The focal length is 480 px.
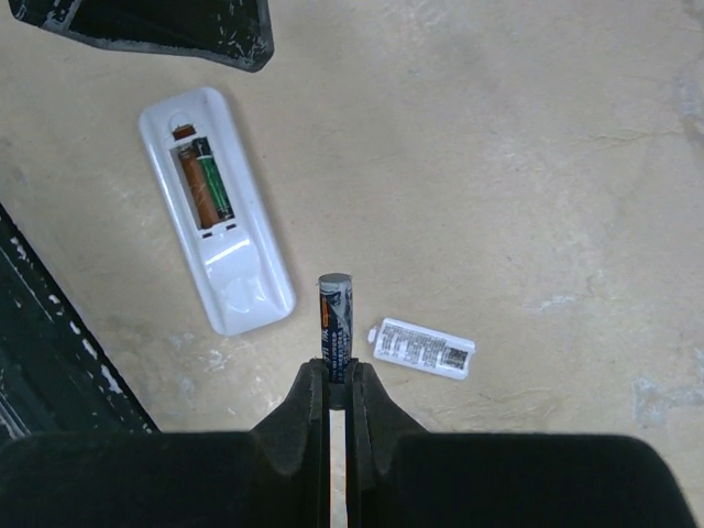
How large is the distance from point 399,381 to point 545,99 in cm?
17.9

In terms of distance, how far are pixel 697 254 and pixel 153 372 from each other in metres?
0.321

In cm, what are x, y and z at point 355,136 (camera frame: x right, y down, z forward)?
(0.2, -7.1, 27.0)

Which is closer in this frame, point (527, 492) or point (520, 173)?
point (527, 492)

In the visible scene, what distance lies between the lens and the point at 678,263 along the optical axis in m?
0.272

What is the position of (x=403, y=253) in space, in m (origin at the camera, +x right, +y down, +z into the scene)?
(0.029, -0.006, 0.273)

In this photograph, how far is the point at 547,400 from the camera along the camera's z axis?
0.276 metres

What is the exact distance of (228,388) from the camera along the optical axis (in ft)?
0.910

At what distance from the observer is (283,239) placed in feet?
0.894

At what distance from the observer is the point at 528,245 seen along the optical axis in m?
0.272

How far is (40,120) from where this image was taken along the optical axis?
27.1 cm

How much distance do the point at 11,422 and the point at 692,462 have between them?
398 mm

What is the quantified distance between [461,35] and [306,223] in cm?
13.6

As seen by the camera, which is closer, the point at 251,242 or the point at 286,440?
the point at 286,440

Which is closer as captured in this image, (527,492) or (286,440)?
(527,492)

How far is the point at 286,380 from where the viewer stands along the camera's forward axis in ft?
0.908

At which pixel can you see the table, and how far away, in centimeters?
(586, 165), 27.0 centimeters

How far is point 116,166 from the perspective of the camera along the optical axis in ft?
0.892
